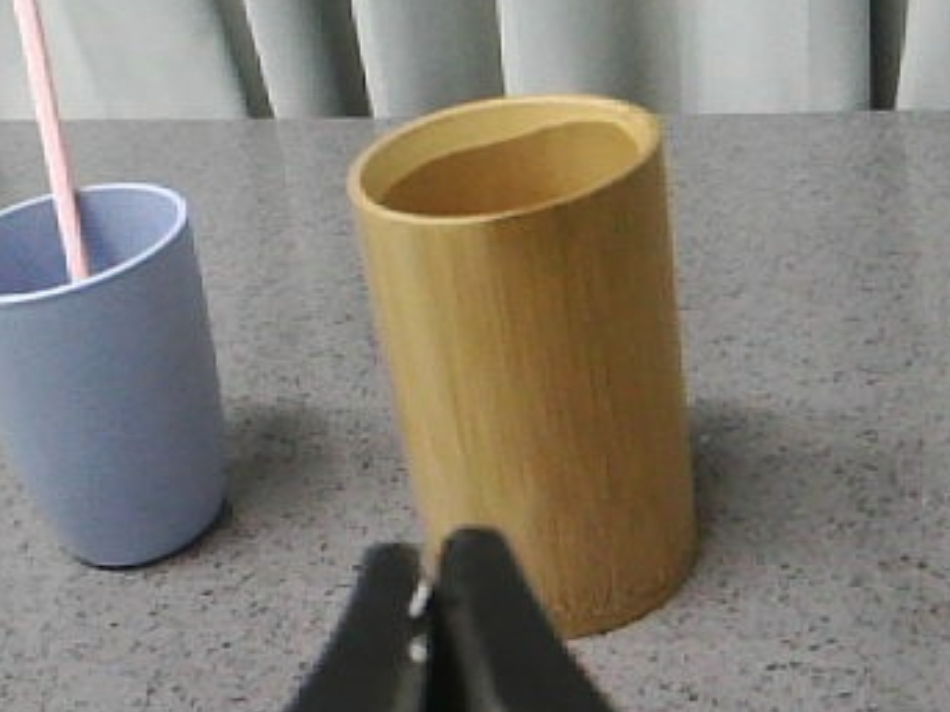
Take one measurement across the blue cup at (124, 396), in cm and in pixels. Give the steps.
Physical size ≈ 11.9 cm
Edge pixels: (36, 201), (190, 542)
Size in pixels = √((190 - 36)² + (542 - 201)²) = 374 px
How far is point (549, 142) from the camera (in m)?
0.382
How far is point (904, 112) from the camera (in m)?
0.653
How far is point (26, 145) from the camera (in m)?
0.821
